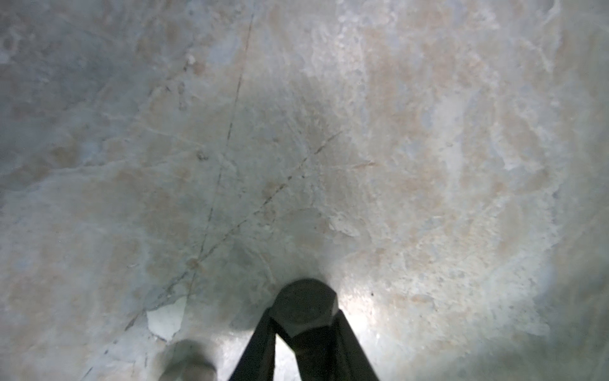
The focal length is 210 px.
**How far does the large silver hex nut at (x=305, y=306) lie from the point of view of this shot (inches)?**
3.3 inches

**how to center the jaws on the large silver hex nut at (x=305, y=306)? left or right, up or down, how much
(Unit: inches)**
right: 0.1 inches / up: 0.5 inches

